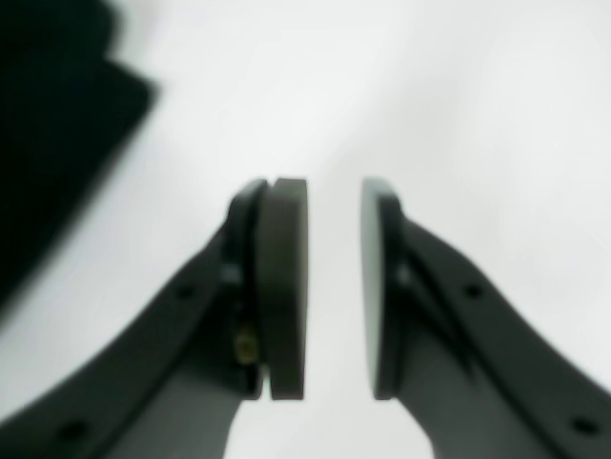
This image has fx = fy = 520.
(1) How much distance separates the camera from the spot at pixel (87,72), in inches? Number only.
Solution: 10.2
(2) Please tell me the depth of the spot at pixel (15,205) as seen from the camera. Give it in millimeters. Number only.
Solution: 235
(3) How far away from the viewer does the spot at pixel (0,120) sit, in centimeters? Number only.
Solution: 24.4
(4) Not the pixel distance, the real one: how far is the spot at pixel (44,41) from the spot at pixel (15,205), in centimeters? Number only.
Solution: 8.3
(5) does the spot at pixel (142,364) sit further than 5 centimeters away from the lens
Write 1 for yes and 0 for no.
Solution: 1
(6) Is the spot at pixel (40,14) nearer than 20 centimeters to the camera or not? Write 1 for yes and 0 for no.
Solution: 0
